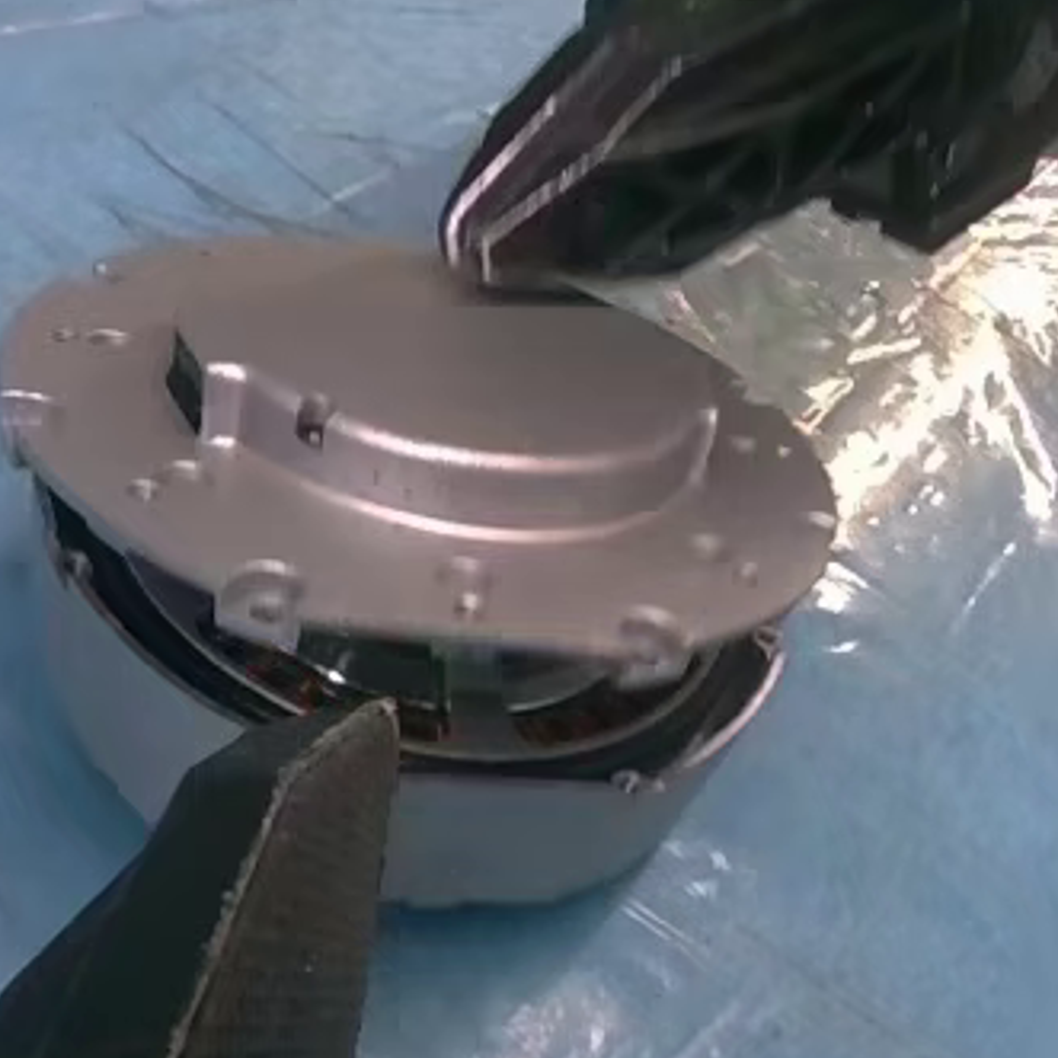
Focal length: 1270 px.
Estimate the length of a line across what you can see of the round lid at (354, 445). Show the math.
Physical size ~ 8.9 cm
Opposite edges: (3, 417), (825, 484)
Apparent size = sqrt((825 - 3)**2 + (484 - 417)**2) = 825 px
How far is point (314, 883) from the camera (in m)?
0.086
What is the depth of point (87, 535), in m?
0.126
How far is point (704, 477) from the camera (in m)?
0.145
